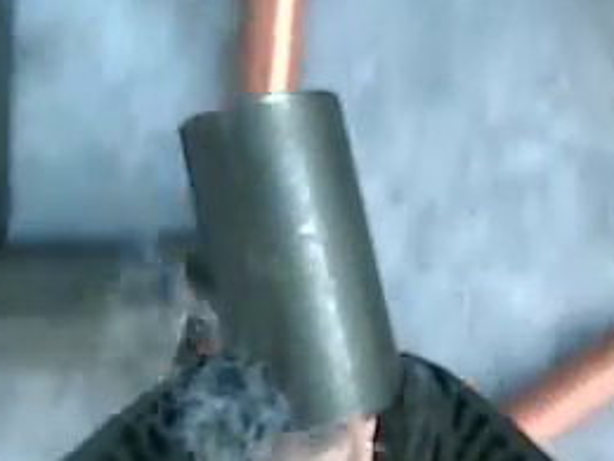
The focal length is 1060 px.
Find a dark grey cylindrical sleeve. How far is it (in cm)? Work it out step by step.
Location: (289, 254)
Opposite edges: (254, 99), (328, 424)
Span in the image = √((328 - 254)² + (424 - 99)²) = 333 px
Real span ≈ 3.1 cm
Distance from the camera = focal length · real span / span in the image = 1060 · 3.1 / 333 = 9.9 cm
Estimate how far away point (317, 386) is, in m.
0.097
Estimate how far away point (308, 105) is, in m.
0.099
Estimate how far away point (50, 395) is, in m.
0.157
